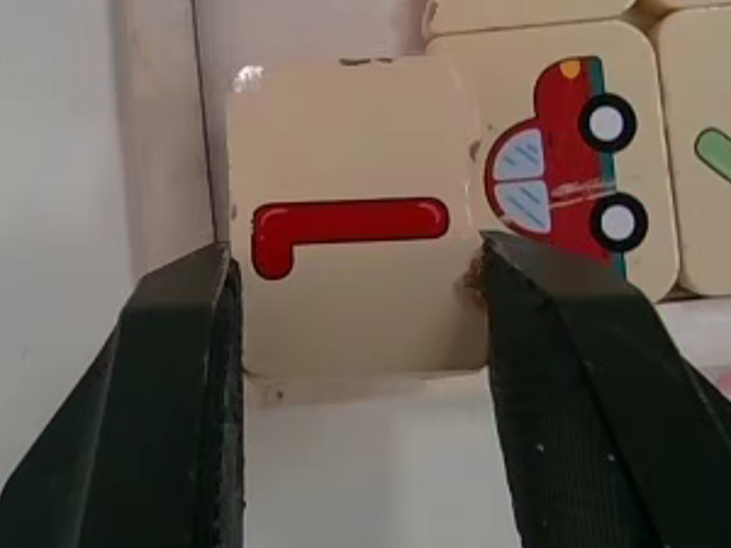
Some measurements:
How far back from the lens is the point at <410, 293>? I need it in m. ~0.098m.
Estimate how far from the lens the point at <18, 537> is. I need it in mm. ~63mm.
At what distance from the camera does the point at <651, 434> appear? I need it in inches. ~2.7in.
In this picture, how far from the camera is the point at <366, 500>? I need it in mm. ~121mm.
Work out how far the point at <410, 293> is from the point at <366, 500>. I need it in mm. ~35mm.
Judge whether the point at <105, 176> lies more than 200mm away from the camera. Nope.
